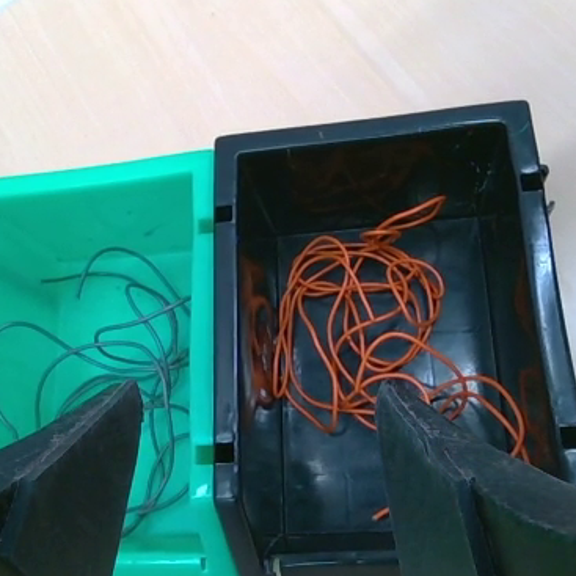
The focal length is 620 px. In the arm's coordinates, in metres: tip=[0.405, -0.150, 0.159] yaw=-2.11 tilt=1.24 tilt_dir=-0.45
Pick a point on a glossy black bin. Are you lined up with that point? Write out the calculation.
Glossy black bin: pixel (298, 496)
Spot straight below the gripper: (345, 464)
Error right in the image ≈ -0.021 m
Error up in the image ≈ -0.014 m
Image right, in the arm's axes = (cos(yaw), sin(yaw)) = (cos(-2.11), sin(-2.11)) = (-0.513, -0.858)
Image up, in the arm's axes = (-sin(yaw), cos(yaw)) = (0.858, -0.513)
Move = error right * image right + error up * image up = -0.021 * (-0.513, -0.858) + (-0.014) * (0.858, -0.513) = (-0.001, 0.025) m
Target = tip + move = (0.405, -0.150) + (-0.001, 0.025) = (0.404, -0.125) m
Distance to move = sqrt((-0.001)^2 + 0.025^2) = 0.025 m
Lined up (within 0.02 m)? 0.025 >= 0.02, so no
